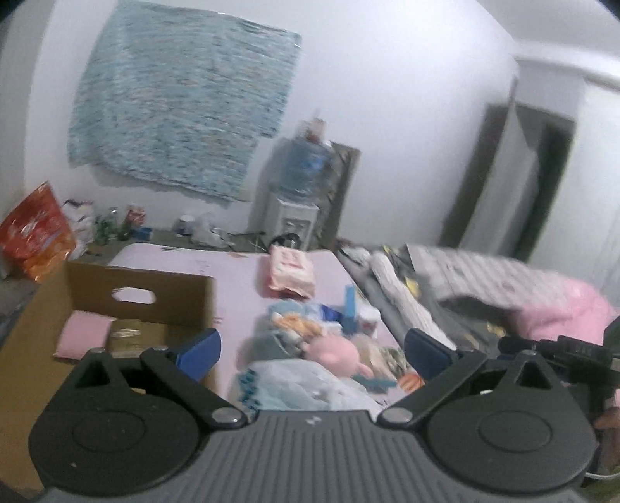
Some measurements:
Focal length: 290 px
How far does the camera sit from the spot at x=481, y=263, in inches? 39.3
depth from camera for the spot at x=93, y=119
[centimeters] 126.1
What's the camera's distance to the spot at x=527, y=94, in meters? 2.037
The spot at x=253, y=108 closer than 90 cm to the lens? nope
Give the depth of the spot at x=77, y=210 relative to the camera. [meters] 1.348
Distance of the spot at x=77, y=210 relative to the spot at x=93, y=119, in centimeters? 59.0
